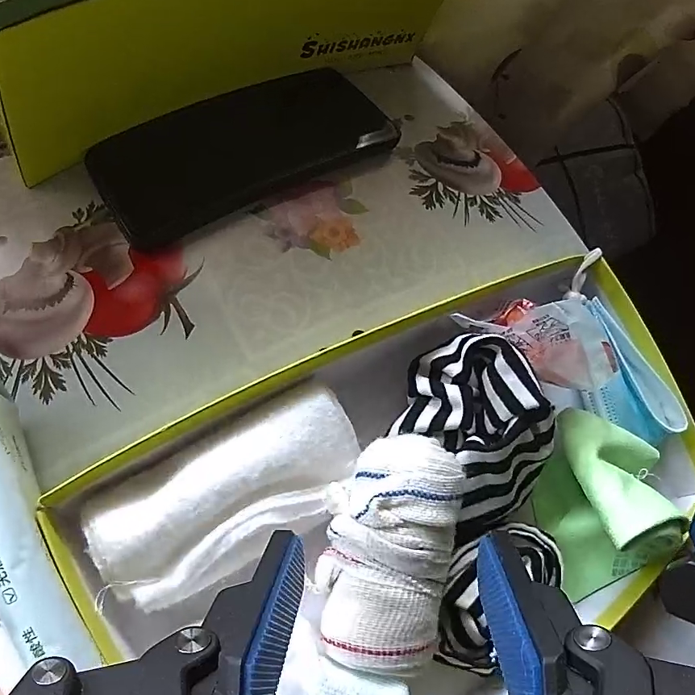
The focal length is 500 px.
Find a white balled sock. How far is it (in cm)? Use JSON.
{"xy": [382, 570], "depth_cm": 14.8}
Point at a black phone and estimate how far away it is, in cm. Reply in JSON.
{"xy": [203, 163], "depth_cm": 20.7}
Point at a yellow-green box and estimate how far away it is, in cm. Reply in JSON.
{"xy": [91, 68], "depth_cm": 14.7}
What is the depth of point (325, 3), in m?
0.196
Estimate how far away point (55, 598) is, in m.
0.109
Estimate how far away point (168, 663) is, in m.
0.070
